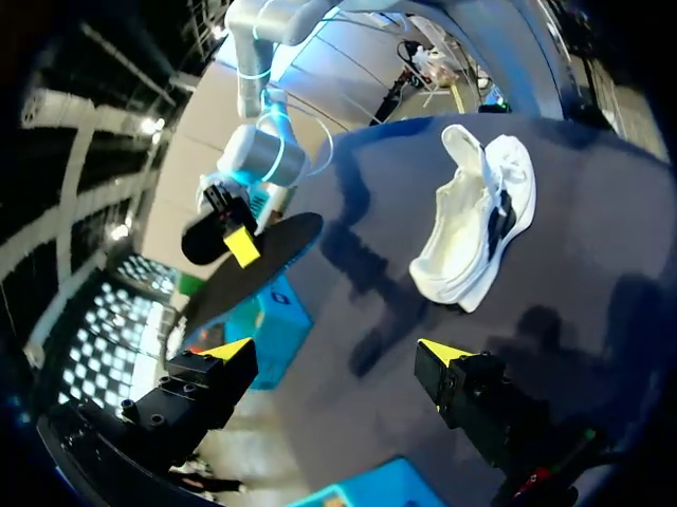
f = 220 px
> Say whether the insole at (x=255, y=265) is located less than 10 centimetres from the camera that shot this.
no
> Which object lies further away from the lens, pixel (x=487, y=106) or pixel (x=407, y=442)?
pixel (x=487, y=106)
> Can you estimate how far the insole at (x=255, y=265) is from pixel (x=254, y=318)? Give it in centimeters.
77.8
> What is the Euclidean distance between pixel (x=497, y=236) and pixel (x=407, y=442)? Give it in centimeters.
33.9
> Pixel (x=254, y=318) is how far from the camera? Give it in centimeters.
88.1
